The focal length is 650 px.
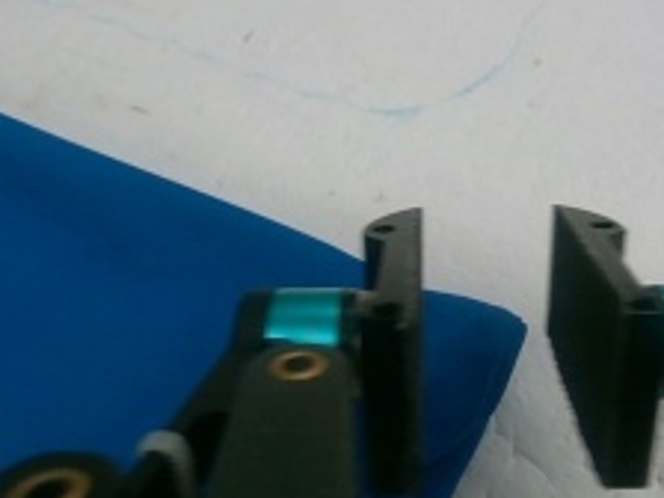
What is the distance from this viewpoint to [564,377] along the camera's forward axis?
10.1 centimetres

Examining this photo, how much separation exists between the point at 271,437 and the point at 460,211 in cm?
10.3

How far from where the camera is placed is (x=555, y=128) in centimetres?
16.3

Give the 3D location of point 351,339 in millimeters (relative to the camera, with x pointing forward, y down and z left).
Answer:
(81, 11, -3)

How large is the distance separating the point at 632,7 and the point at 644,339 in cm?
14.5

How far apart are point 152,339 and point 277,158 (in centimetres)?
5.6

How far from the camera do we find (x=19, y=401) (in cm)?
14.3

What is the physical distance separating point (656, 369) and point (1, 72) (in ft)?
0.681

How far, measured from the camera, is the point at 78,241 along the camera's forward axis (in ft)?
0.548

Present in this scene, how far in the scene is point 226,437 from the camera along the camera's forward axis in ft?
0.205

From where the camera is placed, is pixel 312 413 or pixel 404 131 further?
pixel 404 131

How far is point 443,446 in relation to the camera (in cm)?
12.2

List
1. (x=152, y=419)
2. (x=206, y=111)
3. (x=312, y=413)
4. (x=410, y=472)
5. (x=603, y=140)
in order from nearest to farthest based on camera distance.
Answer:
(x=312, y=413)
(x=410, y=472)
(x=152, y=419)
(x=603, y=140)
(x=206, y=111)

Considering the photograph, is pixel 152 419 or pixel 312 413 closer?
pixel 312 413

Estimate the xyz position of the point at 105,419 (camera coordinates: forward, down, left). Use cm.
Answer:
(13.8, 3.5, 4.6)

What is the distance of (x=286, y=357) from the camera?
0.243 ft

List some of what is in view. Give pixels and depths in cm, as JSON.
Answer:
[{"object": "cloth", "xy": [19, 315], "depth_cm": 15.6}]

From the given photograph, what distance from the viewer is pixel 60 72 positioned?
0.683 feet
